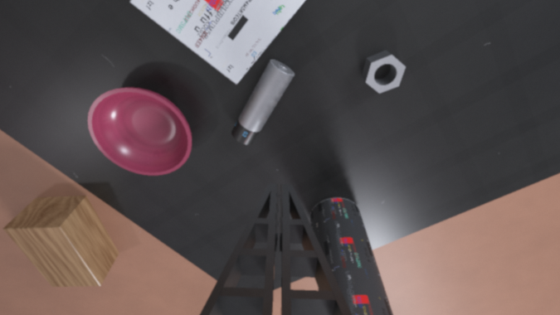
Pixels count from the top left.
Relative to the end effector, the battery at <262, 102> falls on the left.
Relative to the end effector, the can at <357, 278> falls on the right.
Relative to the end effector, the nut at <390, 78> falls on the right.
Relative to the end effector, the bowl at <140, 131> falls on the left.
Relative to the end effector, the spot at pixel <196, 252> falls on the left.
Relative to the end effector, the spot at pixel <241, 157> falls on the left.
